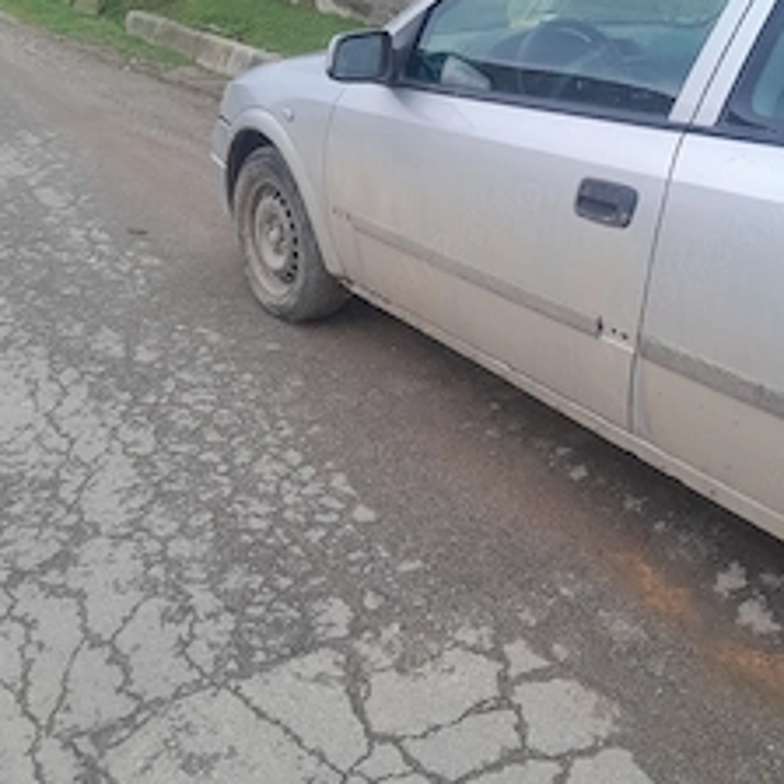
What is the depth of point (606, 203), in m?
2.04
